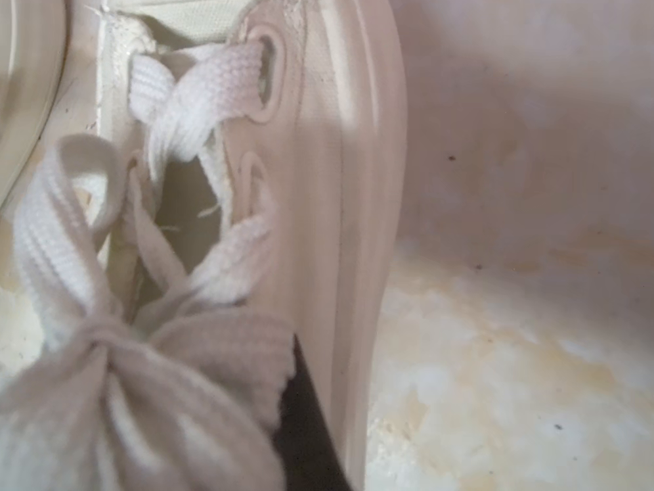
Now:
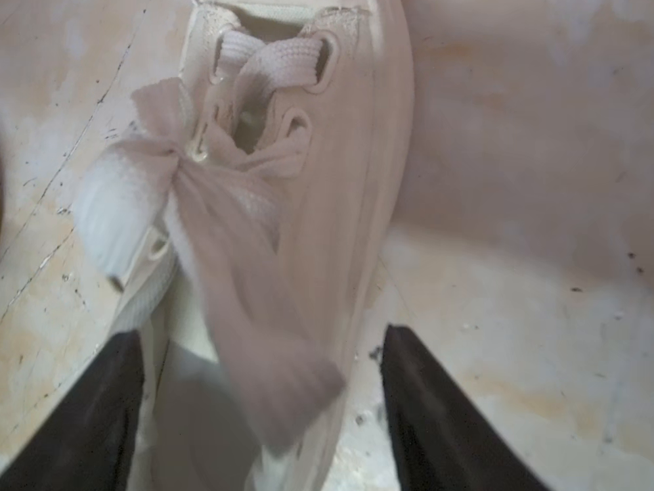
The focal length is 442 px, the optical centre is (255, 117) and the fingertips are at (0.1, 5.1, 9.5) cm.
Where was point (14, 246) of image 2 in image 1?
[83, 77]
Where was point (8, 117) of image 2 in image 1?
out of view
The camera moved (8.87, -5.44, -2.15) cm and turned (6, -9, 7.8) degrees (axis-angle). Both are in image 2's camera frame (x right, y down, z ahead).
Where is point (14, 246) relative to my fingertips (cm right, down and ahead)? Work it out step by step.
Match in image 1: (83, 77)
Lens distortion: small
Without the rotation = (83, 77) rotated by (-6, 9, -7.8) degrees = (158, 142)
Parallax in x = 158 − 14 = 144 px
Pixels from centre = 158 − 255 = -97 px
Depth = (focal length × move right − pixels from centre × move ahead) ÷ parallax = (442 × 8.87 − (-97) × (-2.15)) ÷ 144 = (3920.54 − 208.55) ÷ 144 = 3711.99 ÷ 144 = 25.8 cm
Right of the camera ≈ -14.2 cm
Down from the camera ≈ 7.0 cm
Offset = (right, down, depth) − fingertips = (-14.2, 7.0, 25.8) − (0.1, 5.1, 9.5) = (-14.3, 1.9, 16.3) cm
Would the fingertips close on that exact spot? no
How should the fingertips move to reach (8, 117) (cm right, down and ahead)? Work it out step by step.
Match in image 1: out of view, so can't triangulate
Depth by eye ≈ 27.3 cm
Right of the camera = (x − centre x) × depth ÷ focal length = (8 − 255) × 27.3 ÷ 442 = -15.3 cm
Down from the camera = (y − centre y) × depth ÷ focal length = (117 − 117) × 27.3 ÷ 442 = 0.0 cm
Offset = (right, down, depth) − fingertips = (-15.3, 0.0, 27.3) − (0.1, 5.1, 9.5) = (-15.4, -5.1, 17.8) cm
Would the fingertips close on that exact spot? no
